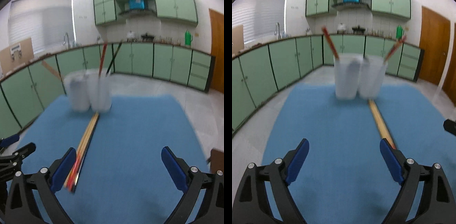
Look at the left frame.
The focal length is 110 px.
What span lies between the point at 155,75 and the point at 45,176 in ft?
7.215

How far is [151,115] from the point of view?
299 mm

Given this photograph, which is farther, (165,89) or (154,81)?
(154,81)

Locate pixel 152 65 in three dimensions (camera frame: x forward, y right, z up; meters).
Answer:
(1.817, 0.779, 0.909)

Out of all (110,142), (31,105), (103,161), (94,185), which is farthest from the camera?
(31,105)

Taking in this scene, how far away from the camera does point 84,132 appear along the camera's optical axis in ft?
0.899

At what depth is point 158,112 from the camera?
0.311 meters

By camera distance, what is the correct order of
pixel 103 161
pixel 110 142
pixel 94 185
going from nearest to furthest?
1. pixel 94 185
2. pixel 103 161
3. pixel 110 142

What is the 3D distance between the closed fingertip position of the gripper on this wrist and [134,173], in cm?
8.9

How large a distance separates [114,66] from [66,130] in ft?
7.733

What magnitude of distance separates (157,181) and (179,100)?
143.0 centimetres

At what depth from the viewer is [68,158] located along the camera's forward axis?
85 millimetres

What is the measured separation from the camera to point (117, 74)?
2.394 meters

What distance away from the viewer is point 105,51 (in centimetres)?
196.1

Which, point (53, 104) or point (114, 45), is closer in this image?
point (53, 104)

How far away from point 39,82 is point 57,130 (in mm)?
1226

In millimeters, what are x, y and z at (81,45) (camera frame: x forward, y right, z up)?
(1927, -698, 1464)

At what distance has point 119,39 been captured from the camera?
7.710 feet

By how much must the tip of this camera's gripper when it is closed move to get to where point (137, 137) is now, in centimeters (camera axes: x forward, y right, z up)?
(11.2, 5.1, -1.7)

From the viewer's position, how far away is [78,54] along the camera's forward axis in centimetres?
144.9

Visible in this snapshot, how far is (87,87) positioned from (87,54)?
1.635 m

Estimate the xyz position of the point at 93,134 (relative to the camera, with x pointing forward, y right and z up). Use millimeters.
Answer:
(262, -48, -57)

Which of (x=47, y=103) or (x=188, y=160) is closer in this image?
(x=188, y=160)

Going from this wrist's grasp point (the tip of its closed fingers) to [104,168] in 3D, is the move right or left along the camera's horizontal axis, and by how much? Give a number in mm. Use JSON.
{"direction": "left", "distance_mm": 26}

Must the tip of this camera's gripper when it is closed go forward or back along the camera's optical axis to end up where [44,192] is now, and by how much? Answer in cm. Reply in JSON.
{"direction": "back", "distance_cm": 8.7}

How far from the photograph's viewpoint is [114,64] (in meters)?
2.316

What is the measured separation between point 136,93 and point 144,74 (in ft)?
2.657
